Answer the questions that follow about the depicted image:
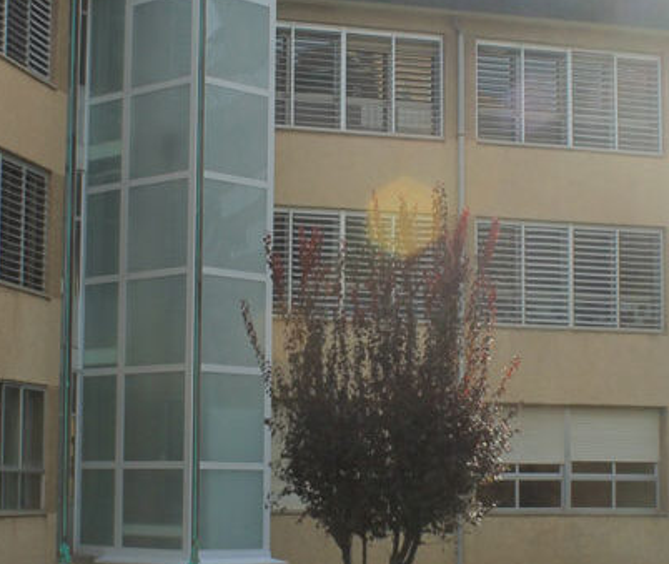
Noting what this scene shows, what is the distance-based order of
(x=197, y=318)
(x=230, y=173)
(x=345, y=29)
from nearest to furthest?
(x=197, y=318)
(x=230, y=173)
(x=345, y=29)

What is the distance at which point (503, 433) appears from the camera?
18.9 m

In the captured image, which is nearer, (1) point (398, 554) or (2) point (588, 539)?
(1) point (398, 554)

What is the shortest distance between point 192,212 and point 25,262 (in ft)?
7.32

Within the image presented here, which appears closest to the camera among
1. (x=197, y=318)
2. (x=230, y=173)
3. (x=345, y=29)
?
(x=197, y=318)

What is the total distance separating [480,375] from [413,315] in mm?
1061

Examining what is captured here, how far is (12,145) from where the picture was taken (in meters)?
20.2

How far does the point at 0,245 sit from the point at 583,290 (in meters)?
9.75

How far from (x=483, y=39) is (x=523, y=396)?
18.1ft

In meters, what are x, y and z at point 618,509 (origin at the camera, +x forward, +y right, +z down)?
(25.74, 4.33, 3.48)

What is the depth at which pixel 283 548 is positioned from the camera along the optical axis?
23.8m

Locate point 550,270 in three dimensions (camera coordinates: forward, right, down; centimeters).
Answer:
(2569, 331, -18)

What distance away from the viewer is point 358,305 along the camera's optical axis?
18902 mm

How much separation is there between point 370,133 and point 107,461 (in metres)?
6.73

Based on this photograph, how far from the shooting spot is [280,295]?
77.0 feet

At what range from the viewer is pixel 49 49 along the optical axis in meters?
21.5

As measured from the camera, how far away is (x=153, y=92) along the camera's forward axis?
21100 millimetres

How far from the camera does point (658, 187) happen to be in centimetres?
2634

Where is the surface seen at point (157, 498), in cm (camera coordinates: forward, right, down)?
(2049, -217, 265)

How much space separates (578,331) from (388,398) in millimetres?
7952

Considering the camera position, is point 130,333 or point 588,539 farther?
point 588,539

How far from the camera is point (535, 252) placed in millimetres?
25611
